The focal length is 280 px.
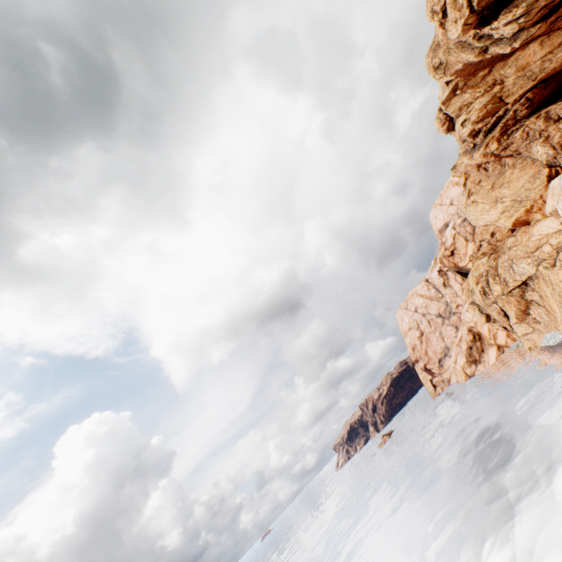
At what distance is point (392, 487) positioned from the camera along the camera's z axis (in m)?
52.2

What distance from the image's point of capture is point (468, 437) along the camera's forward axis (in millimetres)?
40094

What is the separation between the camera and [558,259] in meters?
40.6

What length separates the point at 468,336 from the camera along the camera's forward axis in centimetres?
6762

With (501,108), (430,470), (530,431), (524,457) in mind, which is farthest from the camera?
(430,470)

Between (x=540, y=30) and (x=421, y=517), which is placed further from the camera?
(x=421, y=517)

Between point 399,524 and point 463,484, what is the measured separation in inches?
479

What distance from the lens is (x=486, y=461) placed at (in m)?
30.8

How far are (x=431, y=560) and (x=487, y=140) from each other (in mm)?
49848

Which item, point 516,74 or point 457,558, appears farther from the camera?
point 516,74

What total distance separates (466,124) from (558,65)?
10249mm

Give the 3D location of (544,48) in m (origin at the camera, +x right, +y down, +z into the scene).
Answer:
(26.48, -23.31, 28.20)

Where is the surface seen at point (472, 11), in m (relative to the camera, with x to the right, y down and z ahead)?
(14.90, -20.91, 21.83)

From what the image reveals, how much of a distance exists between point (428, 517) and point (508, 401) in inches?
732

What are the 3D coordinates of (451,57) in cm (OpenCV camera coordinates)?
(1839, -2406, 3025)

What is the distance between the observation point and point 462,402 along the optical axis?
56.9 meters

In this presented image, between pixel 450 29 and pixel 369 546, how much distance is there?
6113 centimetres

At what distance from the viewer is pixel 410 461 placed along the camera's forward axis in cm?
5534

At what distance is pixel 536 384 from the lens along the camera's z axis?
114 ft

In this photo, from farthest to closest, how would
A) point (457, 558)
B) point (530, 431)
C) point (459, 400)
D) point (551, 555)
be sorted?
point (459, 400)
point (530, 431)
point (457, 558)
point (551, 555)

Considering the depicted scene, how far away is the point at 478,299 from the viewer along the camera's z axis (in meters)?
55.1

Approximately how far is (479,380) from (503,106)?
50883mm

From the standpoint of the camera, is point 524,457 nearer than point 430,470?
Yes
